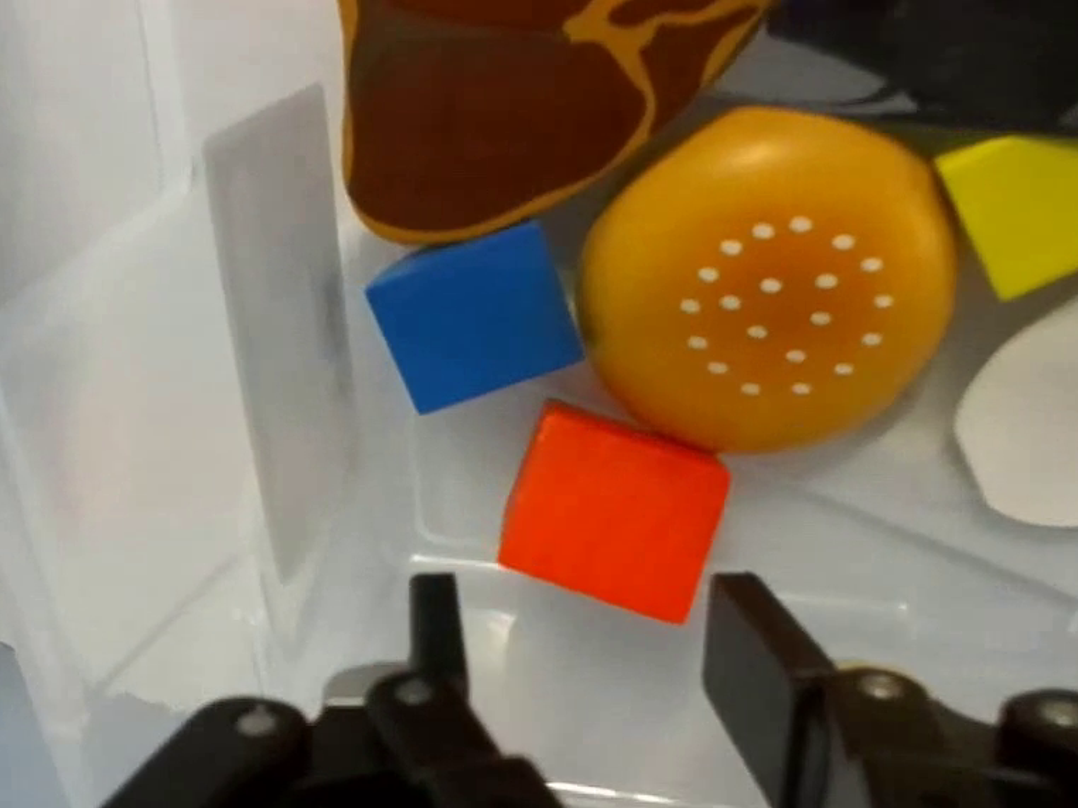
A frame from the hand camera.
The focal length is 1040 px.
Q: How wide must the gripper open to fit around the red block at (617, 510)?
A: 45 millimetres
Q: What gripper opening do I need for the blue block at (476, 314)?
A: 37 millimetres
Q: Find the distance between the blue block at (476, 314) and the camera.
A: 208 millimetres
